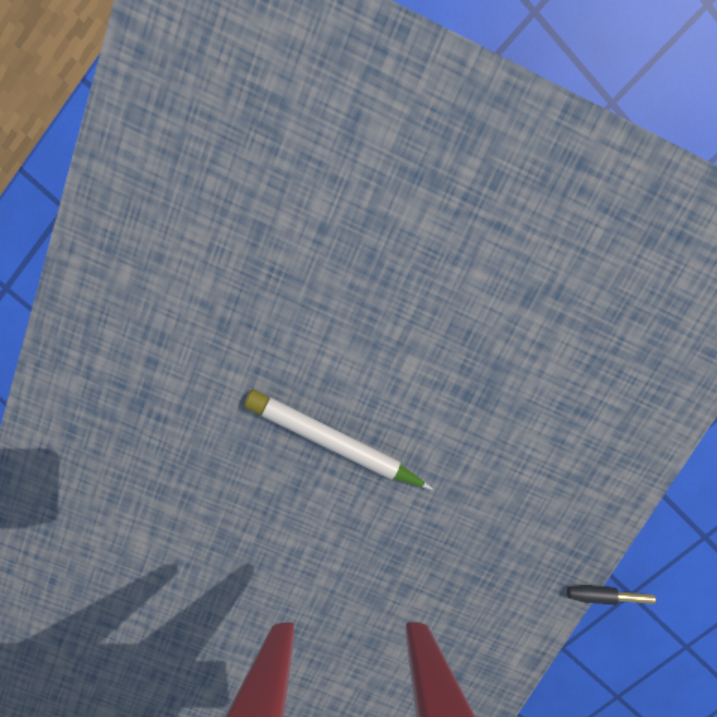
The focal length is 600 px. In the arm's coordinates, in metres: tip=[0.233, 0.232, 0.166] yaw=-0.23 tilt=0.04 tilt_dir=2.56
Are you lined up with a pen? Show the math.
Pen: pixel (330, 438)
Spot straight below the gripper: (358, 463)
Gap right in the image ≈ -0.011 m
Gap up in the image ≈ 0.012 m
Image right, in the arm's axes = (cos(yaw), sin(yaw)) = (cos(-0.23), sin(-0.23)) = (0.974, -0.228)
Image up, in the arm's axes = (-sin(yaw), cos(yaw)) = (0.228, 0.974)
Move = gap right × image right + gap up × image up = -0.011 × (0.974, -0.228) + 0.012 × (0.228, 0.974) = (-0.008, 0.014) m
New position = tip + move = (0.233, 0.232) + (-0.008, 0.014) = (0.225, 0.246) m
Length of the move = √((-0.008)² + 0.014²) = 0.016 m
Lined up (within 0.02 m)? 0.016 < 0.02, so yes
